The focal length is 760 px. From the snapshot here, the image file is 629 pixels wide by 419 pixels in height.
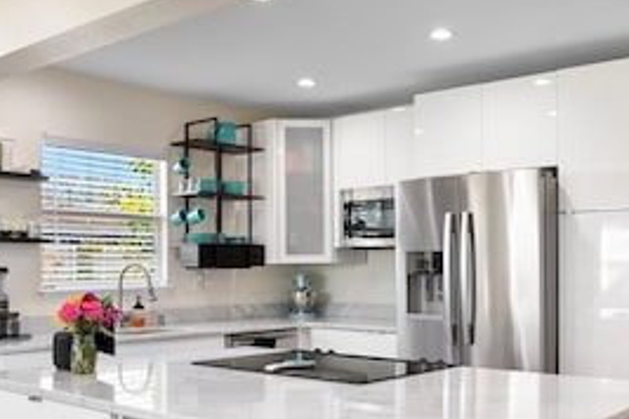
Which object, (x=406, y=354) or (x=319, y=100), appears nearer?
(x=406, y=354)

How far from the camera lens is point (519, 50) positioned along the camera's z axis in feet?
14.0

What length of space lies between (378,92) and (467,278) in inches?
69.1

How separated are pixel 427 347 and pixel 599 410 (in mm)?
2730

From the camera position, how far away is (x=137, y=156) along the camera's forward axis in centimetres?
537

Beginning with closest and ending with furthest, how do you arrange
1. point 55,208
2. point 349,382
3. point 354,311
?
point 349,382 → point 55,208 → point 354,311

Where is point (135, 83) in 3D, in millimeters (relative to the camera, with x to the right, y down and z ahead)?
(-1188, -832, 5267)

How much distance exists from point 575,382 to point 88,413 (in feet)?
4.92

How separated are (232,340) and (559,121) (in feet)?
8.31

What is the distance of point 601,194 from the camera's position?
155 inches

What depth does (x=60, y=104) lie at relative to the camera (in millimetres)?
4931

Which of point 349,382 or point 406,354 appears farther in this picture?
point 406,354

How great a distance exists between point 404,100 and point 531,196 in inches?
70.9

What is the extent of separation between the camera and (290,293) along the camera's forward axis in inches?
248

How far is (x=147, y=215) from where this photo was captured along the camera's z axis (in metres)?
5.42

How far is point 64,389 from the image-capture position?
2.36 metres

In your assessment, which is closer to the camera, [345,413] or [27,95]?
[345,413]

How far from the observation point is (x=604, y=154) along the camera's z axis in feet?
13.0

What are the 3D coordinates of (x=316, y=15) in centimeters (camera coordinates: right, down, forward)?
(2, -94, 380)

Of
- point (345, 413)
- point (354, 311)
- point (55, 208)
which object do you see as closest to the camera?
point (345, 413)

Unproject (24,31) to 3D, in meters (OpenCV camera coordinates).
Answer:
(-1.18, -0.72, 3.26)

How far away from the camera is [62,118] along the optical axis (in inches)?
194

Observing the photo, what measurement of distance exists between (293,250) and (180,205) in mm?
880
